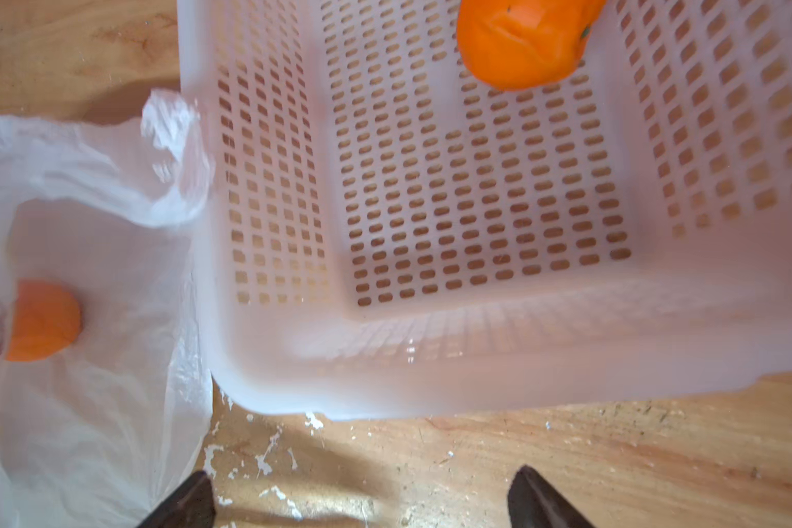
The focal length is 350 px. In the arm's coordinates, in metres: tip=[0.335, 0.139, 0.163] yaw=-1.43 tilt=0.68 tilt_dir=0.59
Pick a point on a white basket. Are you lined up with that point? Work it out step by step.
White basket: pixel (466, 247)
Where the gripper would land if lowered vertically: (438, 402)
Error right in the image ≈ 0.021 m
Error up in the image ≈ 0.096 m
Image right, in the arm's axes = (cos(yaw), sin(yaw)) = (cos(-1.43), sin(-1.43)) = (0.140, -0.990)
Image up, in the arm's axes = (-sin(yaw), cos(yaw)) = (0.990, 0.140)
Move = error right · image right + error up · image up = 0.021 · (0.140, -0.990) + 0.096 · (0.990, 0.140) = (0.098, -0.007) m
Target = tip + move = (0.335, 0.139) + (0.098, -0.007) = (0.433, 0.132) m
Length of the move = √(0.098² + (-0.007)²) = 0.098 m
Lined up (within 0.02 m)? 0.098 ≥ 0.02, so no
